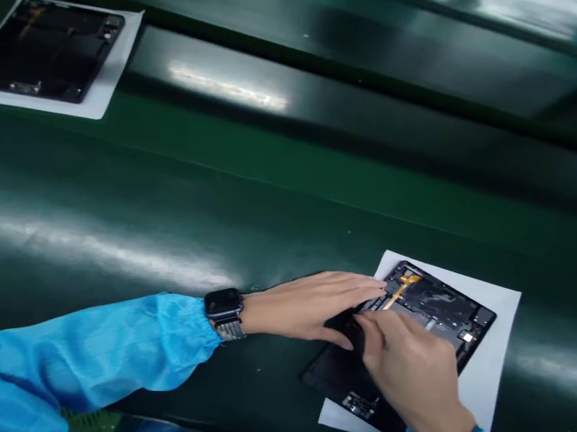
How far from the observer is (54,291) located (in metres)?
0.277

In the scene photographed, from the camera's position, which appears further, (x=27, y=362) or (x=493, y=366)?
(x=493, y=366)

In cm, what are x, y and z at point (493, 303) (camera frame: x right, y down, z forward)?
(27.1, 15.7, 36.3)

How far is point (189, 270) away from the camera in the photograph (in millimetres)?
307

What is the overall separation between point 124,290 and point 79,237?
3.99 inches

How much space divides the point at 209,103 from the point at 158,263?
0.324m

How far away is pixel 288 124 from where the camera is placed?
440 mm

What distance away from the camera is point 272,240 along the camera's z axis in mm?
346

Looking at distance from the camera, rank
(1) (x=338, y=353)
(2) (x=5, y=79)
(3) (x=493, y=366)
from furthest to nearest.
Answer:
(2) (x=5, y=79), (3) (x=493, y=366), (1) (x=338, y=353)

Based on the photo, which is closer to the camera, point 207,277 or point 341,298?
point 341,298

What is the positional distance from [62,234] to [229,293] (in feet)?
0.743

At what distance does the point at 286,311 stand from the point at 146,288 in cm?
16.9

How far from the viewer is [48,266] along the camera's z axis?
0.930 feet

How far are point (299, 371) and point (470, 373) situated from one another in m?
0.212

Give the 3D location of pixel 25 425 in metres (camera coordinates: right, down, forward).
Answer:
(-0.188, 0.198, 0.150)

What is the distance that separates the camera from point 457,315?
0.347 metres

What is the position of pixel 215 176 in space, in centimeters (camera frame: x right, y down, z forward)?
(-9.9, -6.8, 37.1)

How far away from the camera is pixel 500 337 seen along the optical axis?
1.129ft

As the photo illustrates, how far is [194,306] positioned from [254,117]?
0.363 metres

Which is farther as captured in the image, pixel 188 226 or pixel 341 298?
pixel 188 226

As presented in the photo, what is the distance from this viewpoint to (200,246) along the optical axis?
1.063 feet

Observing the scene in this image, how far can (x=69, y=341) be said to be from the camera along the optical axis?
197 mm

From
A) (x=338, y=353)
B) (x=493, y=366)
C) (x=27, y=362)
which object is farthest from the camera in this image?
(x=493, y=366)
